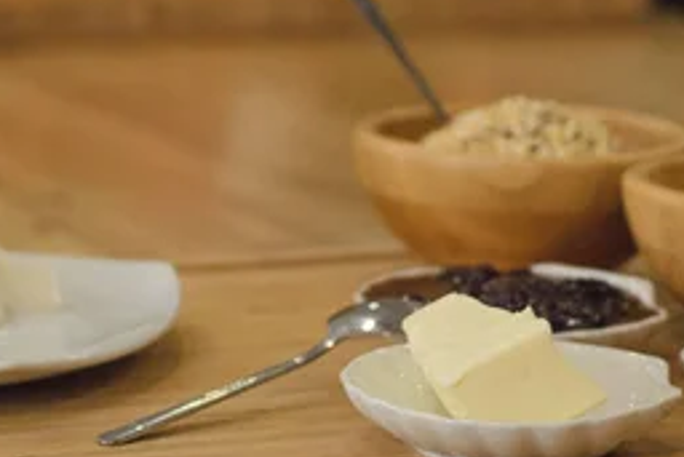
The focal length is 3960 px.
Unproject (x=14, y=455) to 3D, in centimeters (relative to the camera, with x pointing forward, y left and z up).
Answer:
(162, 13, -9)

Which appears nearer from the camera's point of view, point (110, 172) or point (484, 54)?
point (110, 172)

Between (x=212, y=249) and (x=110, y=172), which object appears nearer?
(x=212, y=249)

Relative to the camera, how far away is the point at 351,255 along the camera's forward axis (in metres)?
2.25

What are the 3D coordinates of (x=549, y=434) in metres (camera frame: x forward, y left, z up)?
(1.55, -0.08, -0.08)

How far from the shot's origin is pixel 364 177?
2.12 m

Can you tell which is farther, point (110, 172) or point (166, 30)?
point (166, 30)

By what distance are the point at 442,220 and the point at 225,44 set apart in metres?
1.84

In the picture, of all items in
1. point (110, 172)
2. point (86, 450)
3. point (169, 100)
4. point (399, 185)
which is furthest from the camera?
point (169, 100)

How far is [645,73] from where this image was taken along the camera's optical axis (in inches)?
144

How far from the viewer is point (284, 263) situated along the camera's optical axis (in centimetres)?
222

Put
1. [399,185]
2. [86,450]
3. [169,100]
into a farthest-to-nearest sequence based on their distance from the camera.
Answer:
1. [169,100]
2. [399,185]
3. [86,450]

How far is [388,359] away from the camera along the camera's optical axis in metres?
1.68

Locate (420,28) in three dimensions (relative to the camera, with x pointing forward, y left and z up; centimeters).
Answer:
(407, -8, 21)

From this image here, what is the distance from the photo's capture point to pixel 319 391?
5.84 ft

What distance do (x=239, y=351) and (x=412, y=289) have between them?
90mm

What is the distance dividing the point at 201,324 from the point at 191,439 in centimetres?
33

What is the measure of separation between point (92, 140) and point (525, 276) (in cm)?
125

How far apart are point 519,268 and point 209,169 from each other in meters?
0.84

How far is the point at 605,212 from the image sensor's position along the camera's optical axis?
6.65ft

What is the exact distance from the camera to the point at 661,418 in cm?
160

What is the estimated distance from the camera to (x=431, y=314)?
62.5 inches

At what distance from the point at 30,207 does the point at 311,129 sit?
0.57 meters
